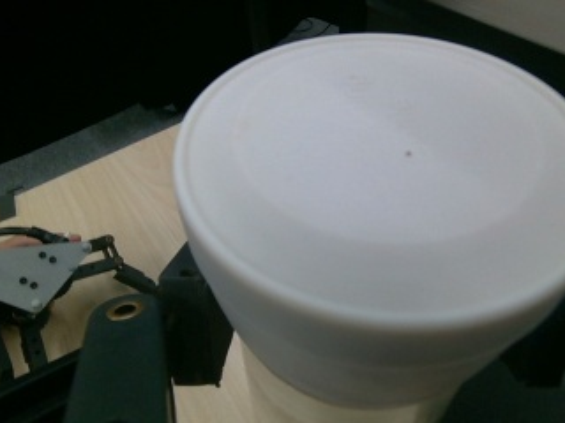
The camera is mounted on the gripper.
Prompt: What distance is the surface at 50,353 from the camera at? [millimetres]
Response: It's 359 mm away.

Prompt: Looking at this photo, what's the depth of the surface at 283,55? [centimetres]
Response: Its depth is about 7.3 cm.

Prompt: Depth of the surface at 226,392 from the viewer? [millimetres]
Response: 319 mm from the camera.

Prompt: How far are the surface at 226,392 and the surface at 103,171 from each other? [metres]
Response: roughly 0.327 m

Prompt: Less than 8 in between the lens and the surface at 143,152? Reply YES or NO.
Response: NO

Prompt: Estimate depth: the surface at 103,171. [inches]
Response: About 19.9 in from the camera.

